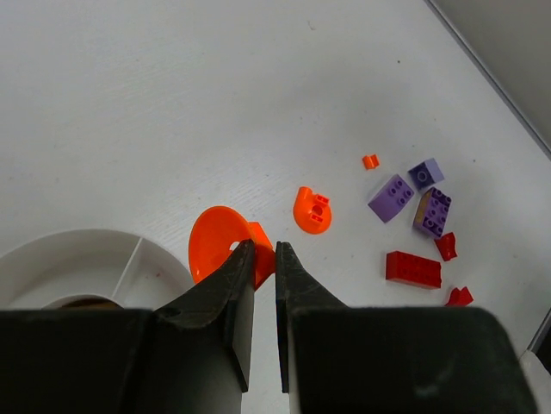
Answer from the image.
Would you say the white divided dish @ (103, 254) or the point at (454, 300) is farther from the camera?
The point at (454, 300) lies farther out.
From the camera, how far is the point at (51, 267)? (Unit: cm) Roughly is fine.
22 cm from the camera.
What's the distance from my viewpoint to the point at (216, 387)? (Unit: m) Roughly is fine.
0.07 m, roughly.
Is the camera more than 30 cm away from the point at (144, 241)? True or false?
false
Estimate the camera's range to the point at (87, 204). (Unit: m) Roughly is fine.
The point at (87, 204) sits about 0.30 m away.
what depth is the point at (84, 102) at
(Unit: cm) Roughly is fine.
The camera is 33 cm from the point at (84, 102).
